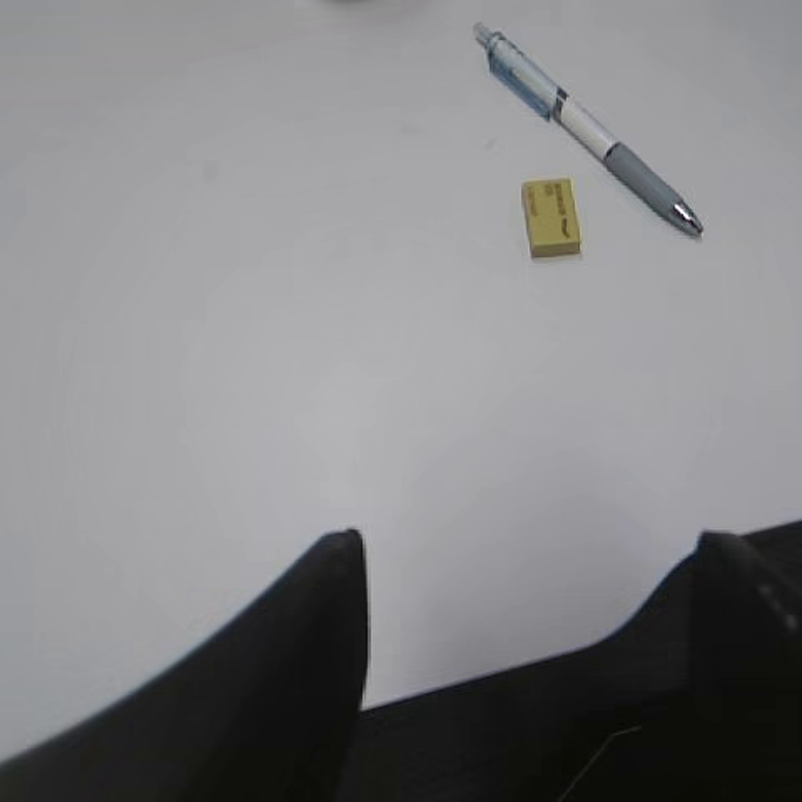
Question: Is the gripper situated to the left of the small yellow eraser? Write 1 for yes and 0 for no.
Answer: 1

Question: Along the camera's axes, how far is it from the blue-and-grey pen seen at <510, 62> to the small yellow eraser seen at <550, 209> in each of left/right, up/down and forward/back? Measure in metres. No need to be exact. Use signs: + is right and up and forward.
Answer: [0.02, -0.07, -0.03]

